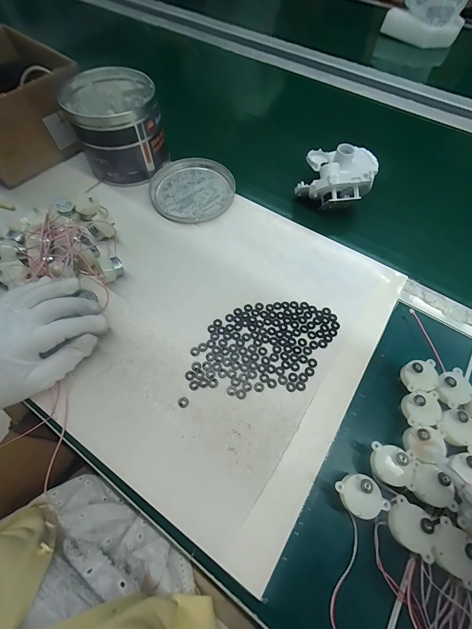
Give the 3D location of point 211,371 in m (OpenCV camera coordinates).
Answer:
(-0.027, 0.064, 0.306)

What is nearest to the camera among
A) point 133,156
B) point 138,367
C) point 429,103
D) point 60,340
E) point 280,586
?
point 280,586

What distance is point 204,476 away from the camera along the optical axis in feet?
0.854

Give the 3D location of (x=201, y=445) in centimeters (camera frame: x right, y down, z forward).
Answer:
(-3.4, 12.9, 27.1)

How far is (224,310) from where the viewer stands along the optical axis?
337 millimetres

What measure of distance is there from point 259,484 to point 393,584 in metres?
0.129

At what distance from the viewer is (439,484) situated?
0.239 metres

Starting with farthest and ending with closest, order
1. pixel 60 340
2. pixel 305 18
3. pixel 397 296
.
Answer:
1. pixel 305 18
2. pixel 397 296
3. pixel 60 340

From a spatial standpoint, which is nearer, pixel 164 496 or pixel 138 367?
pixel 164 496

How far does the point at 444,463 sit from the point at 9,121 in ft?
2.116

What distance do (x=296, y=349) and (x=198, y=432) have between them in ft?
0.459

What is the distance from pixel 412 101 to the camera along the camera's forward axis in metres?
0.580

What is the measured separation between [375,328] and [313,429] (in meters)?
0.143

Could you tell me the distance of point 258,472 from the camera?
0.260 metres

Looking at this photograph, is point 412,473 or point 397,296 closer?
point 412,473

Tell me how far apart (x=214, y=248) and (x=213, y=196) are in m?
0.112

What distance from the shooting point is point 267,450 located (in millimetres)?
270

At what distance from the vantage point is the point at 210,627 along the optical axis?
285 mm

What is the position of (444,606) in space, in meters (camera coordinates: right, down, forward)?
(0.167, 0.234, 0.219)

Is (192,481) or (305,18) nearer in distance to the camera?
(192,481)

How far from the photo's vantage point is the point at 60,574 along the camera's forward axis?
0.730ft

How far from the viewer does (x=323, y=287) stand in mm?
356

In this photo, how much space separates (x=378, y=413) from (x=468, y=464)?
0.255 feet
